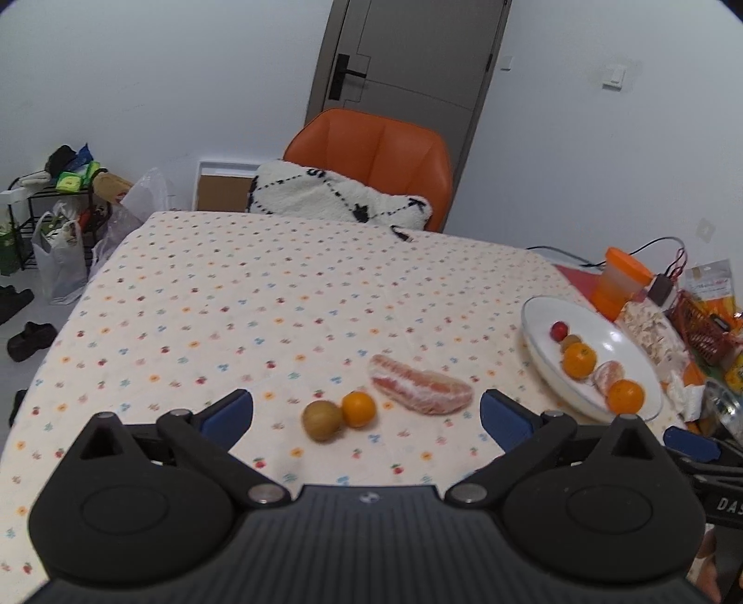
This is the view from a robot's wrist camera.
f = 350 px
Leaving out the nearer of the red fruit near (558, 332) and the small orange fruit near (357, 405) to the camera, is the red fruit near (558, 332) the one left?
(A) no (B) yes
B

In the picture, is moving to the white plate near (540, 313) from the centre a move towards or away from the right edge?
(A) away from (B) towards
B

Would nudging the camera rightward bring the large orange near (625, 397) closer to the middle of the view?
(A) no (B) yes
B

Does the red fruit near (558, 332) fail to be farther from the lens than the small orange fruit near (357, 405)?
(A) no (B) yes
A

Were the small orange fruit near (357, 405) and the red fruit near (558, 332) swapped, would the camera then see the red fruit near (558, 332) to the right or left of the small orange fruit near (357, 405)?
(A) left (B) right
A

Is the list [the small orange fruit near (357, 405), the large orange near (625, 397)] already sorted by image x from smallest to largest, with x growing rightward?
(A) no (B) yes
B

